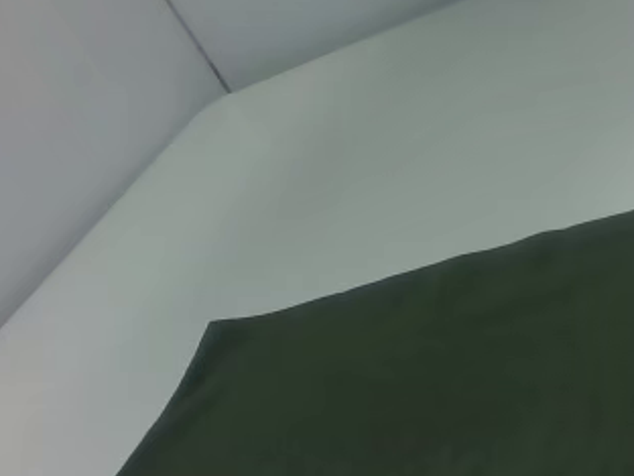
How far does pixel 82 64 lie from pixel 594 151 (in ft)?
2.090

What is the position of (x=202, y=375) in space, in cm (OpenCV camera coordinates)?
(-6.9, 8.3, 74.2)

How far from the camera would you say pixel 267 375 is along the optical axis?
68.9 cm

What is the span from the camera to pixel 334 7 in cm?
115.0

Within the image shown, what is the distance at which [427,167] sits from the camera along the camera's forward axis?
0.808m

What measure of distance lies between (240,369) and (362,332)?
9.2 cm

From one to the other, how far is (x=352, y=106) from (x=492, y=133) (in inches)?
9.49

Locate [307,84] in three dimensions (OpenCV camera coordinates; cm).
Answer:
(-0.8, -14.2, 114.2)

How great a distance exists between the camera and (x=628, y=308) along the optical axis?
1.746ft

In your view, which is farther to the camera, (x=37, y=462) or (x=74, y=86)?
(x=74, y=86)

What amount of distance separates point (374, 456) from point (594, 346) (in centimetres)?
11.1

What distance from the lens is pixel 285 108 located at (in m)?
1.122

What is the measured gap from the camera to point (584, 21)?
0.866 metres

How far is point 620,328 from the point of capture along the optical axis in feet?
1.716

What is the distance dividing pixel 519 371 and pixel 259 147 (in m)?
0.561

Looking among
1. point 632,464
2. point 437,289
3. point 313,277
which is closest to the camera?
point 632,464

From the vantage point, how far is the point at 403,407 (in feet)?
1.877

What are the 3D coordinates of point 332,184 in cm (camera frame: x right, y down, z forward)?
(1.1, -3.9, 88.9)

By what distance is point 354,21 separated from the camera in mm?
1149

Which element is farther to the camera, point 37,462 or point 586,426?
point 37,462

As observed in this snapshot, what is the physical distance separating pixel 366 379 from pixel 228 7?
675mm

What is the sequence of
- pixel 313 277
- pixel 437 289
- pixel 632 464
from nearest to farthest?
pixel 632 464, pixel 437 289, pixel 313 277

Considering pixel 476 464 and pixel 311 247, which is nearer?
pixel 476 464
